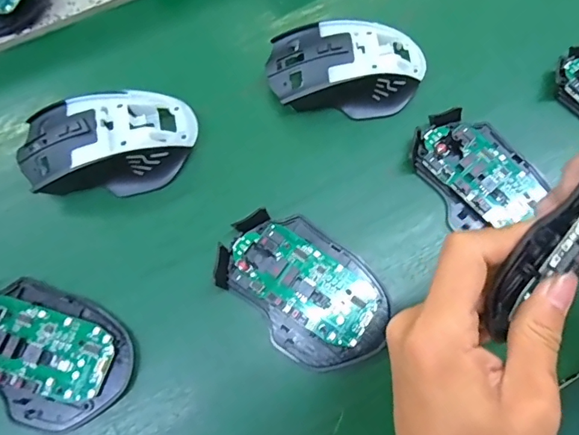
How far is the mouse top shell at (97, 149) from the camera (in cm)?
31.3
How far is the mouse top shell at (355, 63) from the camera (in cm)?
33.4
